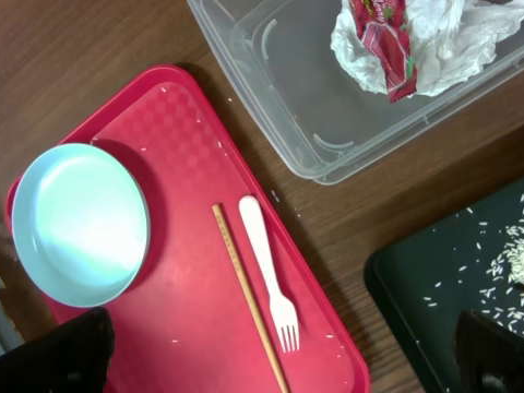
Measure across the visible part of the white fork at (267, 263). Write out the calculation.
Physical size ≈ 16.4 cm
Edge pixels: (246, 196), (295, 350)
Apparent size = √((295 − 246)² + (350 − 196)²) = 162 px
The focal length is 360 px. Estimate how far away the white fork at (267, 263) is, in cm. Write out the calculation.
Distance from the camera = focal length × physical size ÷ apparent size = 360 × 16.4 ÷ 162 = 36.4 cm
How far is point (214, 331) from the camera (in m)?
0.382
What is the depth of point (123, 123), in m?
0.399
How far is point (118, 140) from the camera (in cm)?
40.2
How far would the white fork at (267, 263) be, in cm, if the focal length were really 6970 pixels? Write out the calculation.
Distance from the camera = focal length × physical size ÷ apparent size = 6970 × 16.4 ÷ 162 = 705.6 cm
